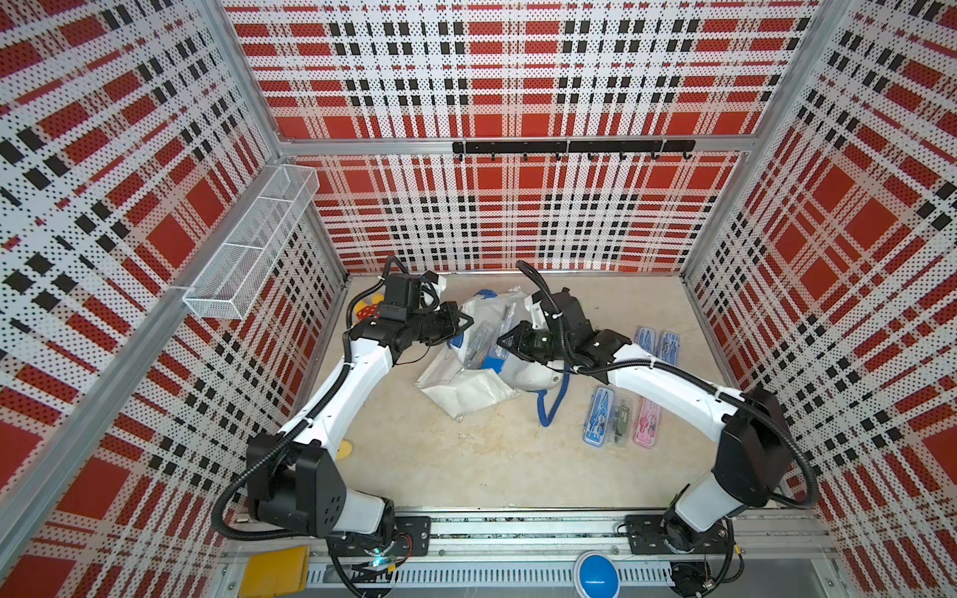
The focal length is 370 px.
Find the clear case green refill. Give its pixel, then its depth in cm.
(618, 427), 88.2 cm
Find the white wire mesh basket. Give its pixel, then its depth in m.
(229, 287), 0.694 m
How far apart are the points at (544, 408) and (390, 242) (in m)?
0.738
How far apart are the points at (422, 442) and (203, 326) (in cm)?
51.3
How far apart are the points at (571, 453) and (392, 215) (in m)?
0.832
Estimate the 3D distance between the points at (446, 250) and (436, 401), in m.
0.541
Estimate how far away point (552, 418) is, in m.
0.904
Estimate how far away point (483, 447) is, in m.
0.870
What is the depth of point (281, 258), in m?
0.950
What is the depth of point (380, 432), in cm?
90.5
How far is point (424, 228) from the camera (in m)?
1.152
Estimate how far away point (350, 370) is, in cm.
51.3
